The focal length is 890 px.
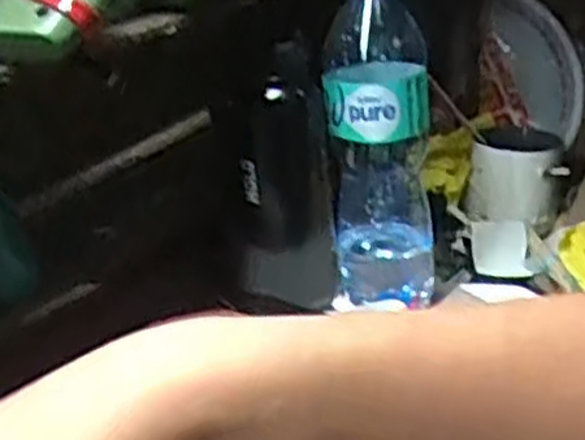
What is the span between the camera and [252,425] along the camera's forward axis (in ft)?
0.847

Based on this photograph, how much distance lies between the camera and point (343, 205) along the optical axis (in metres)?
0.723

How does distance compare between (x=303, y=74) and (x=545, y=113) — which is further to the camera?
(x=545, y=113)

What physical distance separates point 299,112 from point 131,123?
5.20 inches

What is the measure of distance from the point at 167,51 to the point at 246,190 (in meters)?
0.118

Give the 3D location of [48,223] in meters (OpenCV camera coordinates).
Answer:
(-0.193, 0.003, 0.701)

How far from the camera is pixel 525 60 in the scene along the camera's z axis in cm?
92.4

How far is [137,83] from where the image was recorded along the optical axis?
2.180ft

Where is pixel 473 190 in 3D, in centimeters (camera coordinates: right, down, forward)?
(17.9, -2.9, 88.3)

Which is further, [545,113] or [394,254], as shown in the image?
[545,113]

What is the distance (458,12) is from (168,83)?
0.349 metres

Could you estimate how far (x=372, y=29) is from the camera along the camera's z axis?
0.669m

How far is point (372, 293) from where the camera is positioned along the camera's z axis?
0.723 meters

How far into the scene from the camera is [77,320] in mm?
696

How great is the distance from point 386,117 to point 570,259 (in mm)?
201

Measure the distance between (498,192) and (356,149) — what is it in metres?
0.242

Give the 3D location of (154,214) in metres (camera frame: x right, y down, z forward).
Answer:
(-0.106, -0.004, 0.682)

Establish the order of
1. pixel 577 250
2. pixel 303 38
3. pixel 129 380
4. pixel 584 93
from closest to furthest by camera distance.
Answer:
pixel 129 380, pixel 303 38, pixel 577 250, pixel 584 93

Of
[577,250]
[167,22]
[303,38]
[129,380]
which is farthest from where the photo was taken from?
[577,250]

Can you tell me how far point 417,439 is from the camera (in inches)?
10.46

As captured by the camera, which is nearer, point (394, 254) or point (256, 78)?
point (256, 78)

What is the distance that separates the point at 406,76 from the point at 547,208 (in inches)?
10.73

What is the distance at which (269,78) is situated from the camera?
665mm
